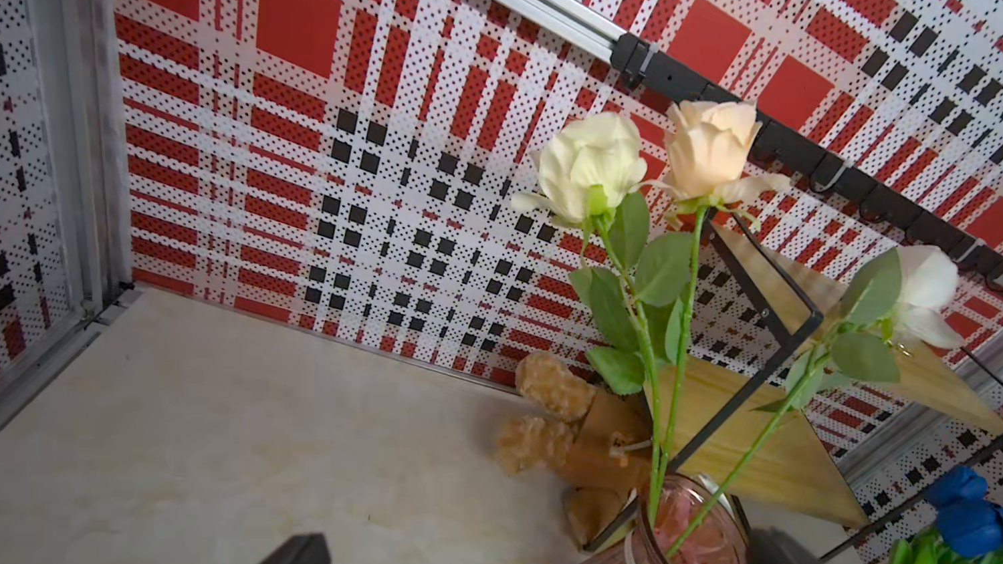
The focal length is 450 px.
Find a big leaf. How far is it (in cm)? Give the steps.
Pixel: (664, 270)
Edge pixels: (662, 305), (665, 233)
Apparent size = √((665 − 662)² + (305 − 233)²) = 72 px
Real size ≈ 4.0 cm
Distance from the camera = focal length × real size / apparent size = 450 × 4.0 / 72 = 25.0 cm
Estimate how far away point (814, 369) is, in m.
0.363
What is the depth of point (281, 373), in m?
0.535
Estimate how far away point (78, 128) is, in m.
0.420
